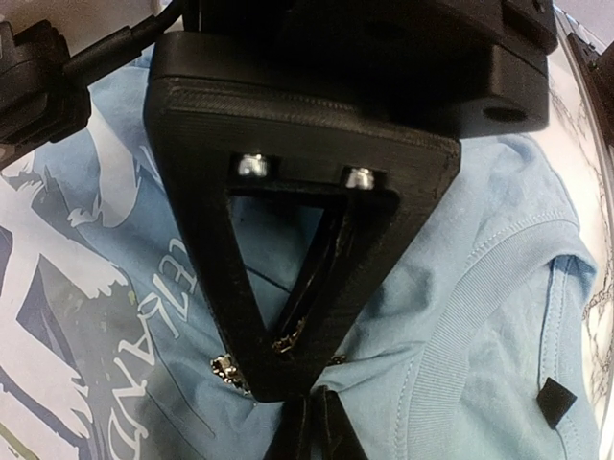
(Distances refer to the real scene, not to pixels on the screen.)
[INFO] straight-line distance the spot at pixel (355,408) to the spot at pixel (225,223): 2.9 inches
[INFO] distance camera to the spot at pixel (578,263): 4.7 inches
[INFO] measured depth of the spot at pixel (305,412): 3.1 inches
[INFO] Euclidean distance the spot at pixel (523,299) to the spot at pixel (305,412): 3.8 inches
[INFO] which nearer the spot at pixel (200,418) or the spot at pixel (523,299): The spot at pixel (200,418)
[INFO] more distant: the spot at pixel (355,408) or the spot at pixel (225,223): The spot at pixel (355,408)
[INFO] viewer distance to the spot at pixel (252,420): 3.5 inches
[INFO] the spot at pixel (578,263) to the spot at pixel (200,418) dist: 6.8 inches
